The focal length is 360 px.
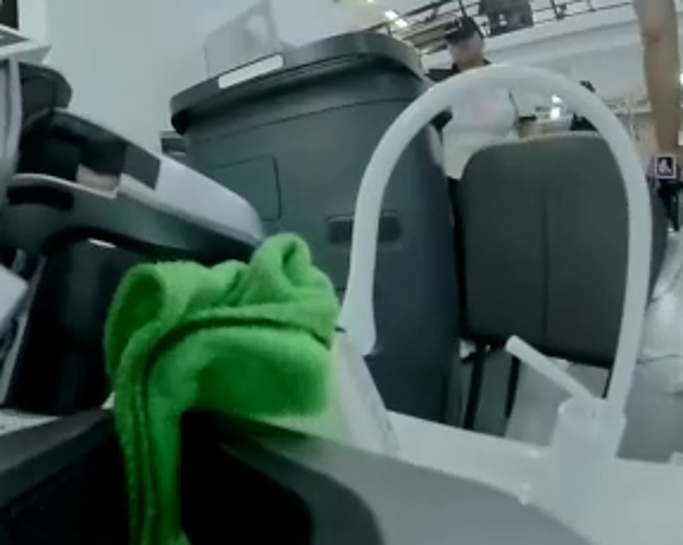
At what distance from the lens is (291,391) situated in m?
0.10

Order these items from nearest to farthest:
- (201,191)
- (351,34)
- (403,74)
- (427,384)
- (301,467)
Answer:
1. (301,467)
2. (201,191)
3. (351,34)
4. (403,74)
5. (427,384)

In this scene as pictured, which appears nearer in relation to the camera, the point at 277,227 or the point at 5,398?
the point at 5,398

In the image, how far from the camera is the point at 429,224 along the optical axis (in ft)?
2.15

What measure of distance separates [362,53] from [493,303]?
56.5 centimetres

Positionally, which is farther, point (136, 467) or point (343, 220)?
point (343, 220)

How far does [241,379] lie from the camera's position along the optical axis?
9.3 centimetres

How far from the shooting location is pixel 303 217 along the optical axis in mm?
661

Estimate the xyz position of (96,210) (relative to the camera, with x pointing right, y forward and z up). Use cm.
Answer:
(-7.5, 9.4, 1.9)

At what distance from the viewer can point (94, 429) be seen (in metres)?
0.07

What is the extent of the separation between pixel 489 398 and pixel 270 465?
1084 mm

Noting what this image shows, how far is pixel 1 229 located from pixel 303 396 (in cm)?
10.8

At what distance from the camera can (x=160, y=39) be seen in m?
1.57

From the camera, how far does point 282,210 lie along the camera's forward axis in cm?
67.0

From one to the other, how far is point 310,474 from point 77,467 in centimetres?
5.0

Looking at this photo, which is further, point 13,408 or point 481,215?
point 481,215

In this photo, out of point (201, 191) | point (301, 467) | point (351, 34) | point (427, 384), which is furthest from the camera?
point (427, 384)

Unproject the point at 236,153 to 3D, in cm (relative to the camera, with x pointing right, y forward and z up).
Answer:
(-19.3, 67.3, 23.7)

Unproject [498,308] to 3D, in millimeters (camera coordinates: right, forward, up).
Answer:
(337, 830, -76)

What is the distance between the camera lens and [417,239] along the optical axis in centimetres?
64.8

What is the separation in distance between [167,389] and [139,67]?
0.78 meters

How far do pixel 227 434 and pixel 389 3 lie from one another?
21.925 ft

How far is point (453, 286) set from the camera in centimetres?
75.3
